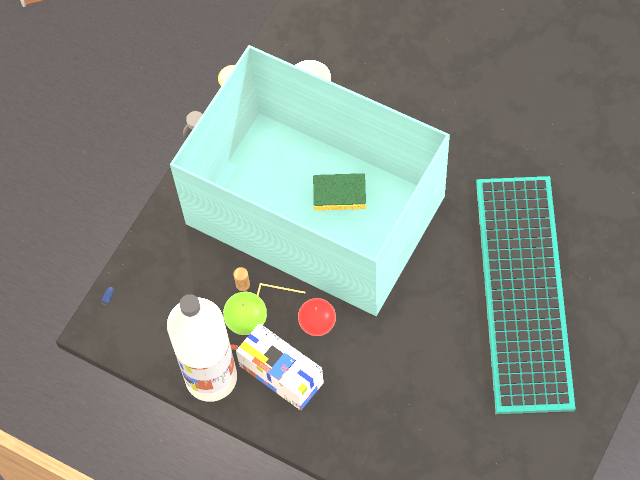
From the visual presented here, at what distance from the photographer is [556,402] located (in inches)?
95.79

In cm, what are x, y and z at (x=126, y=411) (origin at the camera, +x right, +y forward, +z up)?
(-44.8, 343.7, -39.7)

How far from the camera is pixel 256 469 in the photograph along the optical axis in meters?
3.364

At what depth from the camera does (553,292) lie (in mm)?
2519

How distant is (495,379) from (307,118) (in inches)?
22.53

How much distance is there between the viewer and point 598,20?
277.4cm

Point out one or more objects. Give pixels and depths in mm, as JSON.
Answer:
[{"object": "cylinder", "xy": [241, 279], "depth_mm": 2518}, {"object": "box", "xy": [280, 366], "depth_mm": 2420}]

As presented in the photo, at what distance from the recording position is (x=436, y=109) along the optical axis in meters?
2.704

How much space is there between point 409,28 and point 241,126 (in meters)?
0.387

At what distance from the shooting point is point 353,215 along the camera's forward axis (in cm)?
261.3

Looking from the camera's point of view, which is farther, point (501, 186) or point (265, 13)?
point (265, 13)

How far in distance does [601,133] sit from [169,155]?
54.38 inches

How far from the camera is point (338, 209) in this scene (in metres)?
2.615

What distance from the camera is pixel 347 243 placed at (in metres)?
2.589

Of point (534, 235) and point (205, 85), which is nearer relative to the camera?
point (534, 235)

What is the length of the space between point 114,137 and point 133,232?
1.182m

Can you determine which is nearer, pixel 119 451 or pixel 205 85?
pixel 119 451

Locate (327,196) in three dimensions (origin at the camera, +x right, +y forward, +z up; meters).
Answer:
(0.013, 2.603, 0.076)
